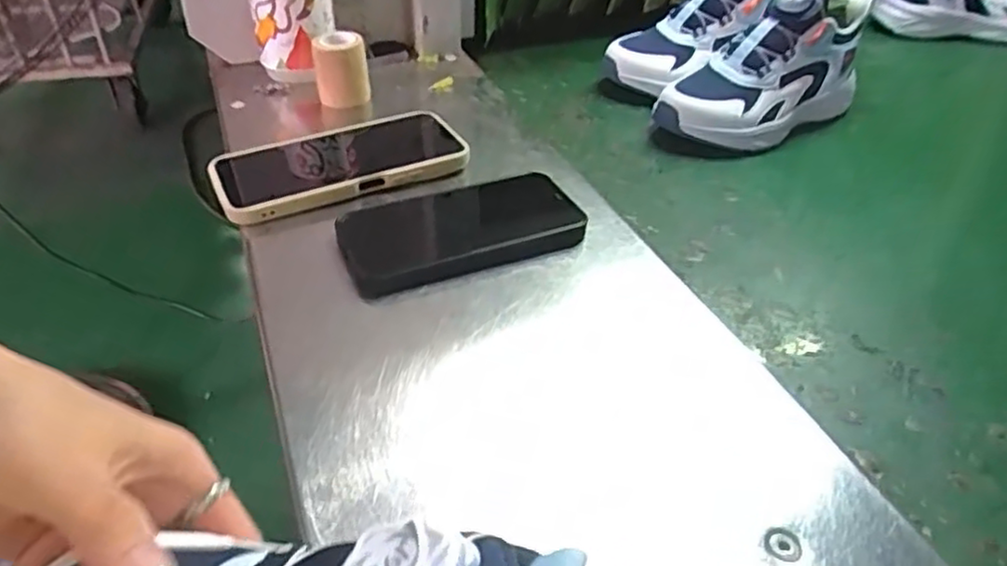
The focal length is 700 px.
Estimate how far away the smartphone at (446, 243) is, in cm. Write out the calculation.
Opposite edges: (343, 260), (573, 201)
True size across the view ≈ 15.0 cm
Size in pixels = √((573 − 343)² + (260 − 201)²) = 237 px
Depth = focal length × true size / size in pixels = 700 × 15.0 / 237 = 44.3 cm
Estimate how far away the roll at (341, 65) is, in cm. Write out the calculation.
Opposite edges: (341, 30), (341, 109)
True size across the view ≈ 6.6 cm
Size in pixels = 109 − 30 = 79 px
Depth = focal length × true size / size in pixels = 700 × 6.6 / 79 = 58.5 cm
